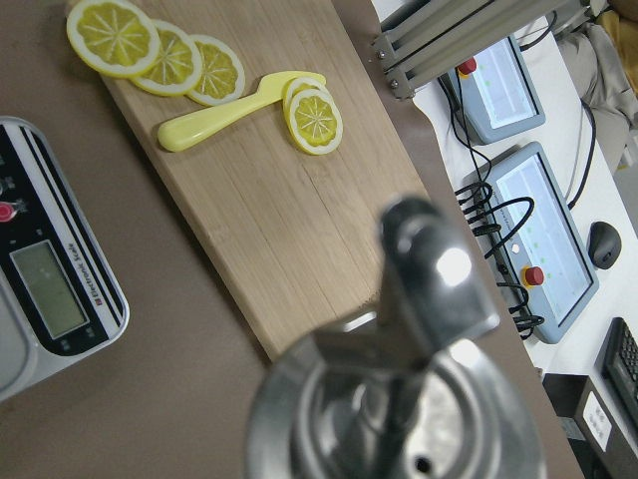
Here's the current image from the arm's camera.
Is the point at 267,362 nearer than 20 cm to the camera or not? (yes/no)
no
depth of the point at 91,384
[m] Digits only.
0.287
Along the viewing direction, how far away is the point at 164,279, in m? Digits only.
0.325
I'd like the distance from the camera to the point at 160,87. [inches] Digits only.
12.7
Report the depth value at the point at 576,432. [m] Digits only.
0.674
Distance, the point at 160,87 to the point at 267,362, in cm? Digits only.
21.8
